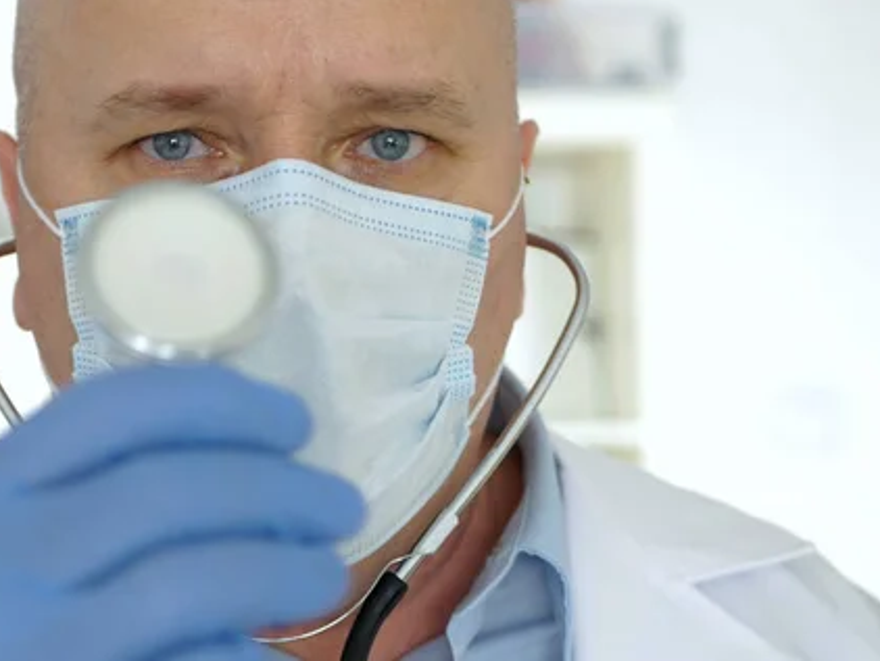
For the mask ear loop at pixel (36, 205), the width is 0.3 centimetres.
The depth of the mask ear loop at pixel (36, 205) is 66.0 centimetres.
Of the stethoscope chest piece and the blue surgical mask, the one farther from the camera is the blue surgical mask.
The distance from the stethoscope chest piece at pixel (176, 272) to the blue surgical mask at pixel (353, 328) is 12.7 centimetres.
